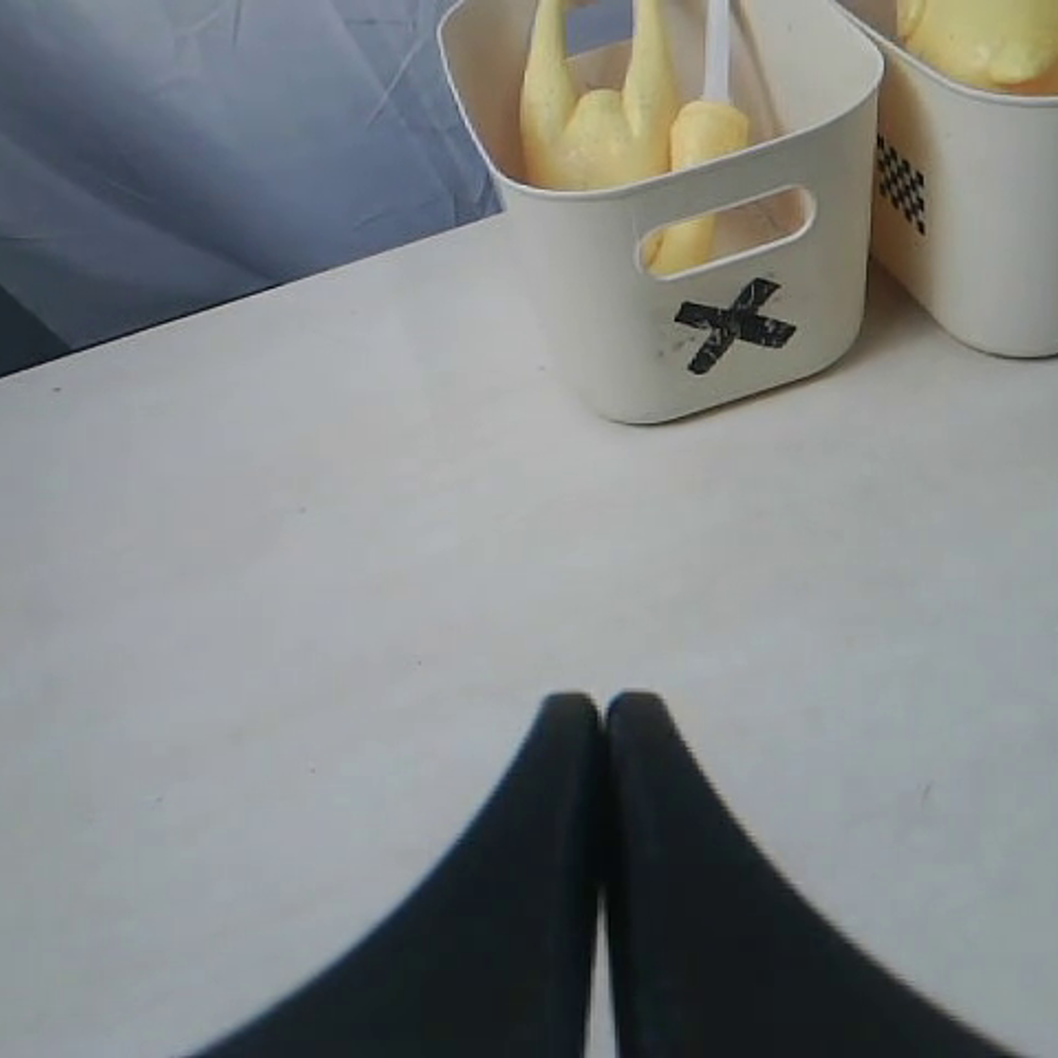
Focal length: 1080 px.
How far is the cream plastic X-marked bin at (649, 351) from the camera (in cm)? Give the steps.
Actual span ≈ 16.2 cm
Edges: (508, 211), (869, 211)
Apparent span = 869 - 508 = 361 px
Distance from the camera = focal length * actual span / apparent span = 1080 * 16.2 / 361 = 48.5 cm
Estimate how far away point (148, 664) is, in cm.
49.9
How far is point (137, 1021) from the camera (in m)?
0.386
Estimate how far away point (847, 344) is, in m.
0.545
